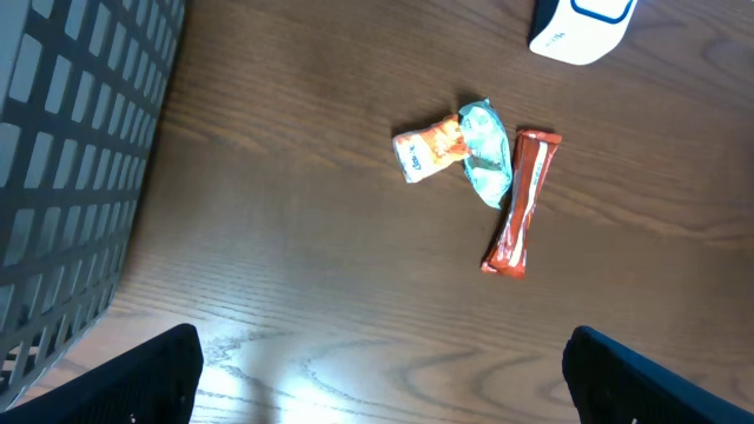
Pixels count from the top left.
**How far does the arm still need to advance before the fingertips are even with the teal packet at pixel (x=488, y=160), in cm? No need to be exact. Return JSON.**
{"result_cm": 32}

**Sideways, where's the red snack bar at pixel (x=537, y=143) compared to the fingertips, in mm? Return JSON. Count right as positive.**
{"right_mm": 185}

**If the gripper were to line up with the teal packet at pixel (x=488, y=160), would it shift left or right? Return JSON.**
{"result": "right"}

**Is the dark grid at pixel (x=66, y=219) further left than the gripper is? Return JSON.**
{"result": true}

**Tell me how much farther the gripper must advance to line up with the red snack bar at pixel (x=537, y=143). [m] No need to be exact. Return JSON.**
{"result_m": 0.37}

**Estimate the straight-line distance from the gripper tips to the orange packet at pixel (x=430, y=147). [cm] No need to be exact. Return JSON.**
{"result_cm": 33}

